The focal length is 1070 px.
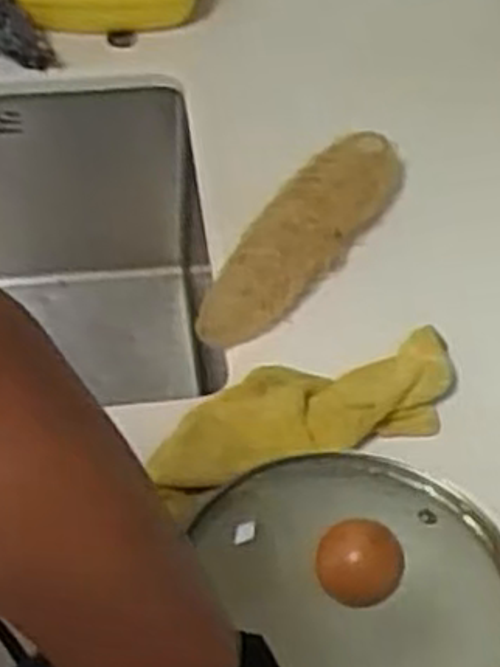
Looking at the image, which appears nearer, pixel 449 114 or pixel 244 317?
pixel 244 317

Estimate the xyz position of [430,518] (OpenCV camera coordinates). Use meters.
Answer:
(0.088, 0.090, 0.511)

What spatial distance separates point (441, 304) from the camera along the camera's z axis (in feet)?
3.034

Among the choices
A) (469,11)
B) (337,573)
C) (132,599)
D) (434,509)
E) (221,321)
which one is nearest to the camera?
(132,599)

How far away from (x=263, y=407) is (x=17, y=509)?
342mm

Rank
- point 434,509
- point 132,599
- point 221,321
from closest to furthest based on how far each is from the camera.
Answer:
point 132,599, point 434,509, point 221,321

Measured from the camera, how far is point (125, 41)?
92.5cm

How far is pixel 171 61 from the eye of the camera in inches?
35.96

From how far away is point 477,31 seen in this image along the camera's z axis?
1.018 metres

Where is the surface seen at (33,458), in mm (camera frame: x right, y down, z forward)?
(-62, 36, 308)

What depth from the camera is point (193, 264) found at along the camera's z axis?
103.0 centimetres

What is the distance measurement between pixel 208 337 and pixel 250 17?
37.4 cm

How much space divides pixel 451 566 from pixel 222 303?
25.0 centimetres

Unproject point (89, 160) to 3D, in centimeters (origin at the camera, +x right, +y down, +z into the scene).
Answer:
(-13.7, -14.6, 95.9)

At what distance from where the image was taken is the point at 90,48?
3.012 feet

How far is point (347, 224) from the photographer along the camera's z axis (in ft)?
2.397

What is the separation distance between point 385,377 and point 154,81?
383mm

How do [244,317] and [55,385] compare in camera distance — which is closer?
[55,385]

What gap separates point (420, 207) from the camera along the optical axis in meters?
0.942

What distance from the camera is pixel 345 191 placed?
0.739 metres

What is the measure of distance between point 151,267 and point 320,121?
21.3 centimetres

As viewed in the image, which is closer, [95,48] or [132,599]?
[132,599]

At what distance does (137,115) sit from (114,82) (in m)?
0.033
